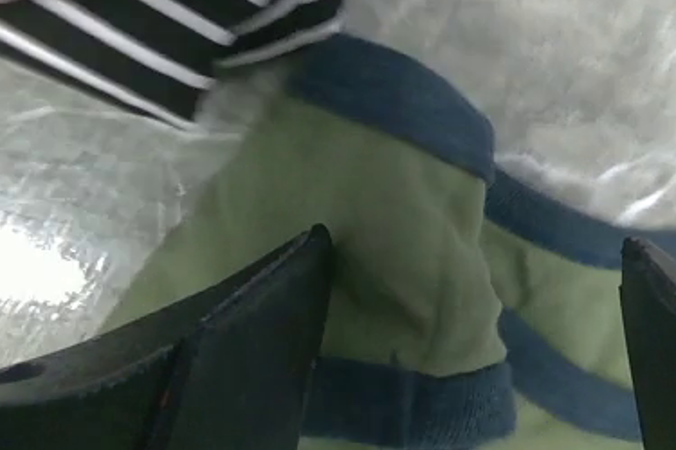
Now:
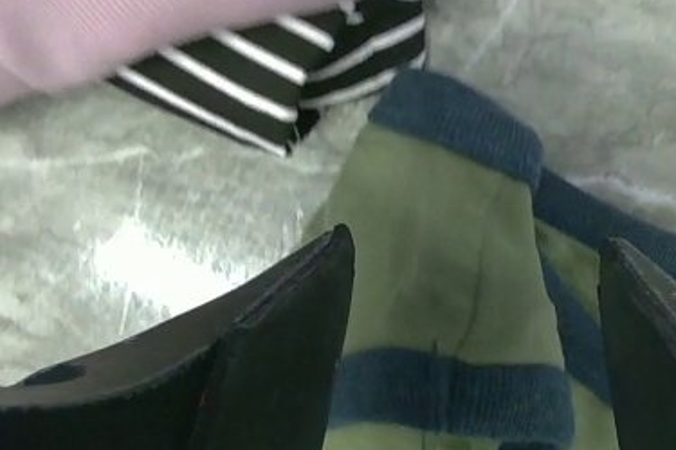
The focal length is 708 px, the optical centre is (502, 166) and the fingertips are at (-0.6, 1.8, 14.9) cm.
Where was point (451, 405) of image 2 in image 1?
[414, 421]
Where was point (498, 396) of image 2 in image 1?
[462, 407]
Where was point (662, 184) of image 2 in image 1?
[572, 163]
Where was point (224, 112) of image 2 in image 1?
[102, 68]
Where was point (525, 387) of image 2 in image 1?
[486, 393]
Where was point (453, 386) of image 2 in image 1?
[417, 401]
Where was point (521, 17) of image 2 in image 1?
out of view
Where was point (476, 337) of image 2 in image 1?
[440, 347]
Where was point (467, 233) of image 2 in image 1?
[426, 234]
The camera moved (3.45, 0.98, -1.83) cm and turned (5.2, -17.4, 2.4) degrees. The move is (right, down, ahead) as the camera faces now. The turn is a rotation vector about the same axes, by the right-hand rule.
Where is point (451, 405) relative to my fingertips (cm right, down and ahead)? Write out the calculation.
Same point in image 1: (414, 421)
Lens distortion: small
Without the rotation = (414, 421) rotated by (-5.2, 17.4, -2.4) degrees = (645, 499)
Shift in x = 645 − 451 = 194 px
Pixels from centre = 645 − 502 = 143 px
Depth = (focal length × move right − pixels from centre × move ahead) / shift = (708 × 3.45 − 143 × (-1.83)) / 194 = (2442.6 − (-261.69)) / 194 = 2704.29 / 194 = 13.9 cm
Right of the camera = (x − centre x) × depth / focal length = (451 − 502) × 13.9 / 708 = -1.0 cm
Down from the camera = (y − centre y) × depth / focal length = (405 − 166) × 13.9 / 708 = 4.7 cm
From the fingertips = (right, down, depth) − fingertips = (-1.0, 4.7, 13.9) − (-0.6, 1.8, 14.9) = (-0.4, 2.9, -1.0) cm
Between the fingers? maybe
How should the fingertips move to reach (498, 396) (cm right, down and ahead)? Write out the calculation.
Same point in image 1: (462, 407)
Lens distortion: small
Without the rotation = (462, 407) rotated by (-5.2, 17.4, -2.4) degrees = (696, 488)
Shift in x = 696 − 498 = 198 px
Pixels from centre = 696 − 502 = 194 px
Depth = (focal length × move right − pixels from centre × move ahead) / shift = (708 × 3.45 − 194 × (-1.83)) / 198 = (2442.6 − (-355.02)) / 198 = 2797.62 / 198 = 14.1 cm
Right of the camera = (x − centre x) × depth / focal length = (498 − 502) × 14.1 / 708 = -0.1 cm
Down from the camera = (y − centre y) × depth / focal length = (396 − 166) × 14.1 / 708 = 4.6 cm
From the fingertips = (right, down, depth) − fingertips = (-0.1, 4.6, 14.1) − (-0.6, 1.8, 14.9) = (0.5, 2.8, -0.8) cm
Between the fingers? maybe
